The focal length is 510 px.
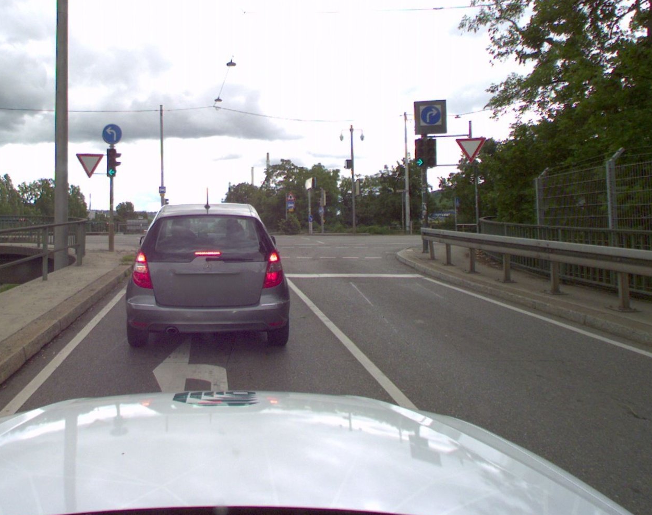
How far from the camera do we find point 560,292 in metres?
9.00

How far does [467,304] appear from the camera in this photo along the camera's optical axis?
28.1 feet

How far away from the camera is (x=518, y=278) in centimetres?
1075

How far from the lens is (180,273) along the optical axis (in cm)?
502

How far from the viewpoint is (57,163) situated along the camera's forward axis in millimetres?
10464

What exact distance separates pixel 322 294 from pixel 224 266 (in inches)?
154

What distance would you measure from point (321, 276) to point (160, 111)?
3776cm

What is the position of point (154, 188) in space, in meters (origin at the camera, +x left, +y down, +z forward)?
(14.74, -5.72, 41.09)

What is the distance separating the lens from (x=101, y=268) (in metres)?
10.2

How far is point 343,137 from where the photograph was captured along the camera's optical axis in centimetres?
2996

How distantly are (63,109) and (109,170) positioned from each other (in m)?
3.64

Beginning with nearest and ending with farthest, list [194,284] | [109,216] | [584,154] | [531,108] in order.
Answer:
[194,284] → [584,154] → [531,108] → [109,216]

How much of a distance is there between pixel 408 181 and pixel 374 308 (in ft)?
142

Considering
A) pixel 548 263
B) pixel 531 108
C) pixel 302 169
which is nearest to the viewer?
pixel 548 263

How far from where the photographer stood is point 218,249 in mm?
5526

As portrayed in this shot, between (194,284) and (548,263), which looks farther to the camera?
(548,263)

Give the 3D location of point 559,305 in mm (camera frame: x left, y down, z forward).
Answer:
(-3033, 598, 7972)

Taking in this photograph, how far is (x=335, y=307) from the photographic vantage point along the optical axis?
7813mm

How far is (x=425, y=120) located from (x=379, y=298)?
9117 millimetres

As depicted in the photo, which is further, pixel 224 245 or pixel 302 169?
pixel 302 169

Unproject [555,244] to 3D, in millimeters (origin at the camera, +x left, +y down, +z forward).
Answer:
(-3346, -259, 8785)

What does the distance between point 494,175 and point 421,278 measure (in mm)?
9319

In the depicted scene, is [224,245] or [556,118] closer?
[224,245]
